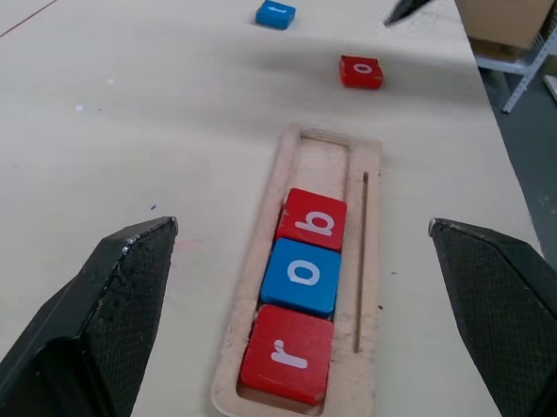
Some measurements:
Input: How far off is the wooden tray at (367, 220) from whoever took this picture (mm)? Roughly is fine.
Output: Around 196 millimetres
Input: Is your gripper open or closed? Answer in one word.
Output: Open
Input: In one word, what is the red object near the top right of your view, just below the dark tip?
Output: Block
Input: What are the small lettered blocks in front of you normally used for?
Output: They are normally used for learning letters and spelling words.
